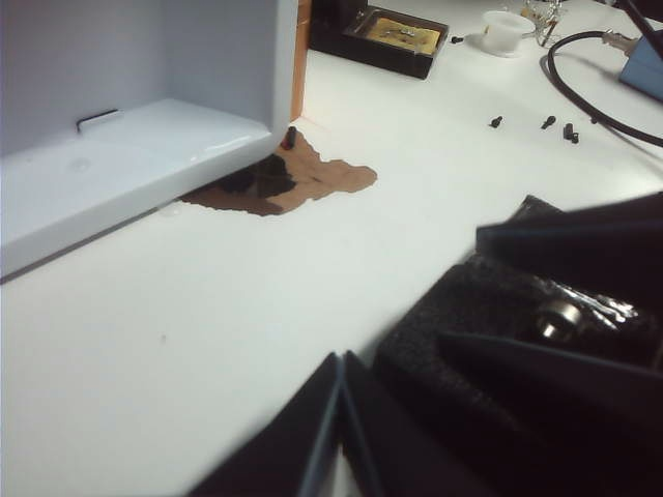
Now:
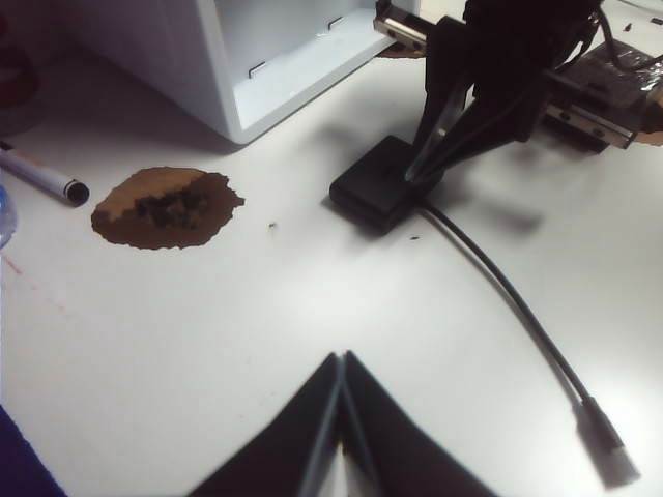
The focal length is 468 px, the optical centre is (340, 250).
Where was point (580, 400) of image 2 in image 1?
out of view
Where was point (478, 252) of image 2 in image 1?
out of view
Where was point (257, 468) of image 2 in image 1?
on the gripper
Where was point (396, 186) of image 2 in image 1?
out of view
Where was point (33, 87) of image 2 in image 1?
out of view
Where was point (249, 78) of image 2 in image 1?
out of view
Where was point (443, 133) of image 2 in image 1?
out of view
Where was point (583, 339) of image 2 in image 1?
out of view
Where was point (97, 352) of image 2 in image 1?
out of view
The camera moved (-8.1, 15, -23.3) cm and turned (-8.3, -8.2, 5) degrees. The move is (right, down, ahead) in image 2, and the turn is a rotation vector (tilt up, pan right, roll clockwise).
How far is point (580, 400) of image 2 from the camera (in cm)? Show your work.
In image 1: out of view, so can't triangulate
Depth by eye ≈ 23.8 cm
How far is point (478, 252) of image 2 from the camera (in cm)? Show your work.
In image 1: out of view, so can't triangulate
Depth by eye ≈ 28.8 cm
